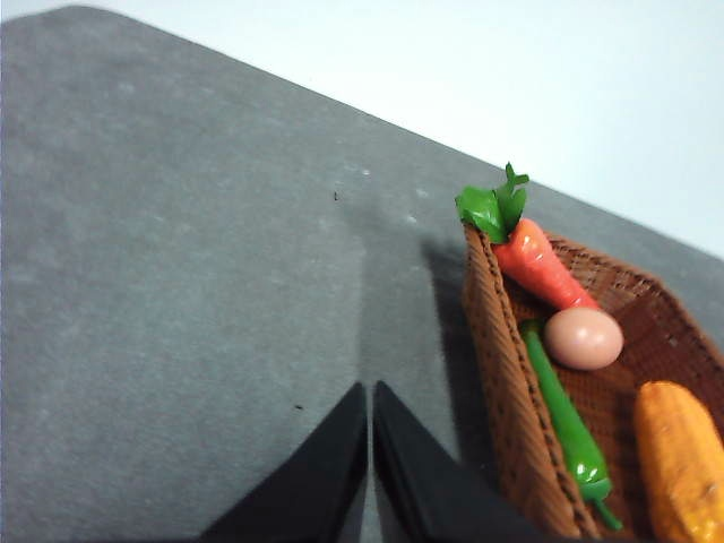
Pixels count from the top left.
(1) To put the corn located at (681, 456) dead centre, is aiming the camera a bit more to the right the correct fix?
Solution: yes
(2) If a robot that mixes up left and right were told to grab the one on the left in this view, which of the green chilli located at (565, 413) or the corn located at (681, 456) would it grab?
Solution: the corn
